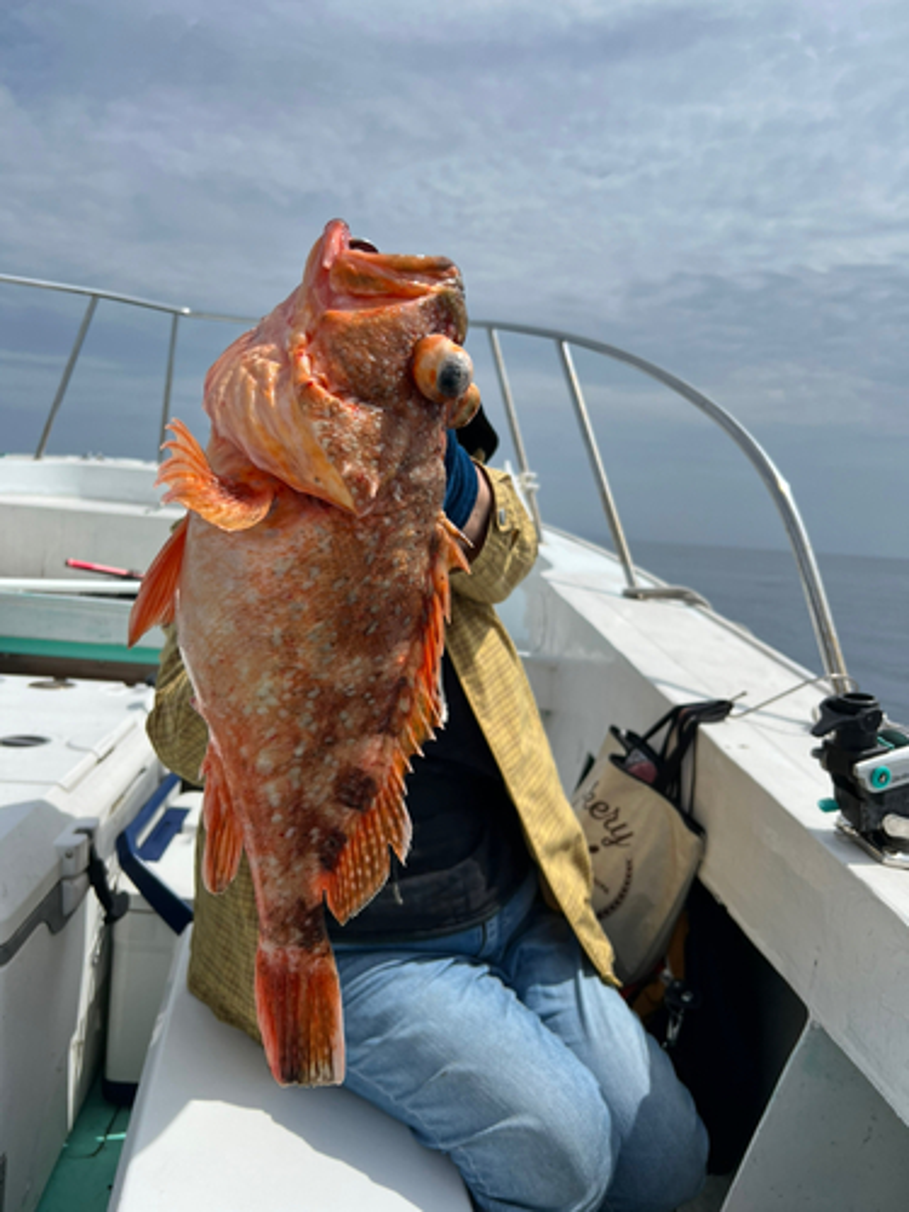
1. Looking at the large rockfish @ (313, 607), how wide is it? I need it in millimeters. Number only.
195
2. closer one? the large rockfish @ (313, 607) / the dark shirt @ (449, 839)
large rockfish
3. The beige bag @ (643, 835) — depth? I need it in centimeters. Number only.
120.8
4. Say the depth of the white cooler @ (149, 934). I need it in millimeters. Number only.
1280
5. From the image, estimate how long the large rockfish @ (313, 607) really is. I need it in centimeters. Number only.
55.8
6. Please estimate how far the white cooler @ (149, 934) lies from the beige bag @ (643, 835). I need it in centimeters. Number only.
52.6
